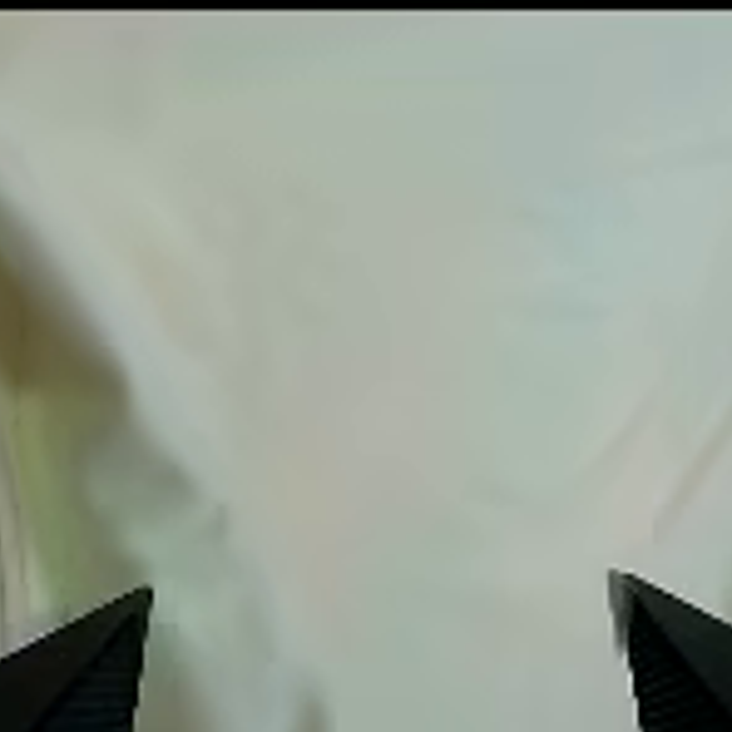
Question: How far away does the point at [46, 368] sit from the point where this was shot?
Answer: Its depth is about 29.3 cm.

Question: Ranking the point at [363, 61] and the point at [7, 566] by distance from the camera, which comes out farther?
Answer: The point at [363, 61] is deeper.

Question: 68 cm: is the point at [71, 348] farther than that from the camera?
Answer: nope

Question: Compute the depth of the point at [86, 51] in camera coordinates.
Answer: The point at [86, 51] sits about 29.6 cm away.

